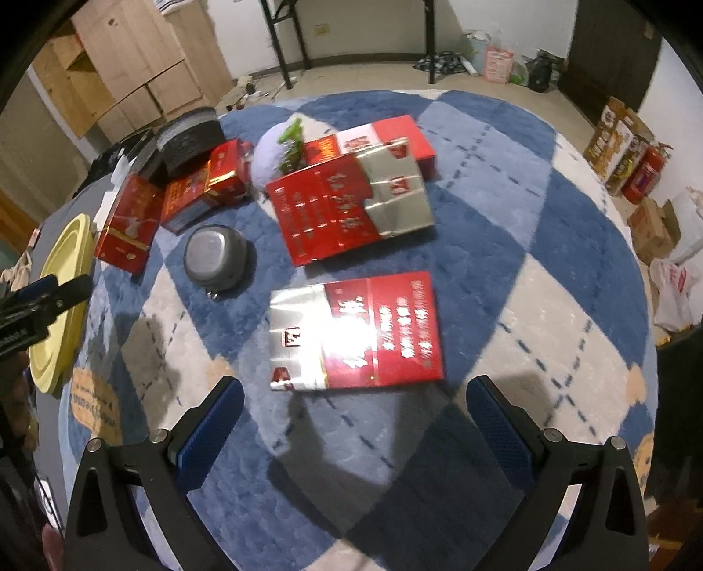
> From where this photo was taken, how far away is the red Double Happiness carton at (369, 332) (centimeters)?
15.4 centimeters
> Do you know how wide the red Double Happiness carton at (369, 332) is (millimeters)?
63 millimeters
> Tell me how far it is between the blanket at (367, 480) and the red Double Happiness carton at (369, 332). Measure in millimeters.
100 millimeters
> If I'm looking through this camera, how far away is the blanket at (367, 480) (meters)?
0.149 meters
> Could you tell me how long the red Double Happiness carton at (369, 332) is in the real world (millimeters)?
102 millimeters
